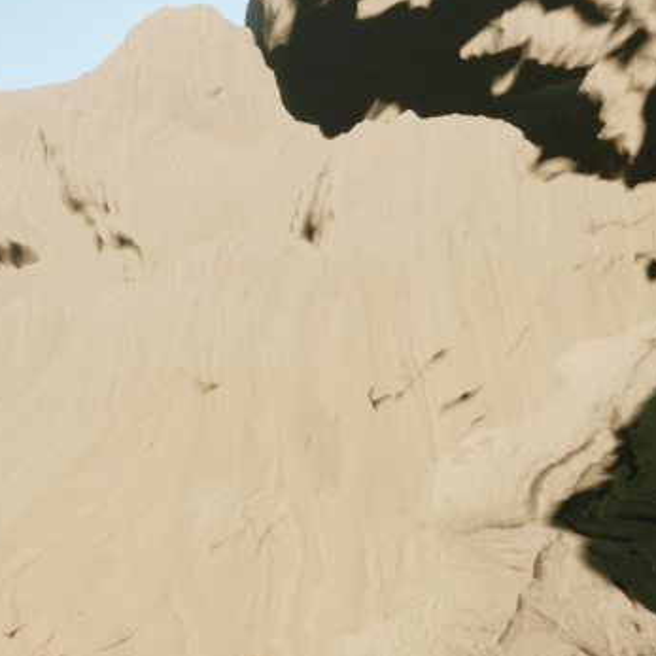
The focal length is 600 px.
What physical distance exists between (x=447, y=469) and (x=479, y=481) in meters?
1.54

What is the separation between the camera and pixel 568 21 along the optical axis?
1605 inches

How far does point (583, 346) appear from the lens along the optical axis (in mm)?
35603

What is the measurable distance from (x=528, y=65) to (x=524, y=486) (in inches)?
1099

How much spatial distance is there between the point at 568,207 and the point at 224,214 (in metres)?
21.1

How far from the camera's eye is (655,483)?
26.0m

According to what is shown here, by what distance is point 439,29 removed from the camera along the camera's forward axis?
46.5 m

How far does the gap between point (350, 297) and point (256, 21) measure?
34.5 meters

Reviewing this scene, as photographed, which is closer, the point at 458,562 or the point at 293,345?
the point at 458,562

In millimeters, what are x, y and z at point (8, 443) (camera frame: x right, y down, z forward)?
(-13026, 4683, 22665)

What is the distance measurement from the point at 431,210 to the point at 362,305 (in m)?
8.62

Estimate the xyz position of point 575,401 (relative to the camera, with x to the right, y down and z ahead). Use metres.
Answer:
(12.35, 4.00, 32.77)

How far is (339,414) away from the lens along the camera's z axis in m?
28.5

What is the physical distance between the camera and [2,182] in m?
42.0

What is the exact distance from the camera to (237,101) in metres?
49.1

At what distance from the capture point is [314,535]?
81.5 feet

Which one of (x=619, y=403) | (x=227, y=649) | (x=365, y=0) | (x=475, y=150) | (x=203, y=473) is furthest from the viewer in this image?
(x=365, y=0)

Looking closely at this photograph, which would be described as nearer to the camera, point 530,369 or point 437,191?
point 530,369

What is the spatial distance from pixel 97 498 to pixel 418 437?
15909 millimetres

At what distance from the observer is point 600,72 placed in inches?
1539

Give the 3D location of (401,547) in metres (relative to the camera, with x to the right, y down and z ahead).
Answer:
(2.97, 9.29, 25.16)

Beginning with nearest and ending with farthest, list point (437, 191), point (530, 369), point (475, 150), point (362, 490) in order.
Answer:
point (362, 490), point (530, 369), point (437, 191), point (475, 150)
